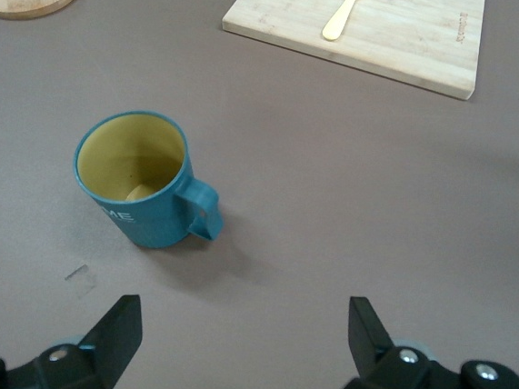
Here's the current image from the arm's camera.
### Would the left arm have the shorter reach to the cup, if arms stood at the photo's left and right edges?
yes

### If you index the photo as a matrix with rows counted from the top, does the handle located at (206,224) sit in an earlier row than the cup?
no

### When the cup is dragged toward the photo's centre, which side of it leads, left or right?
right

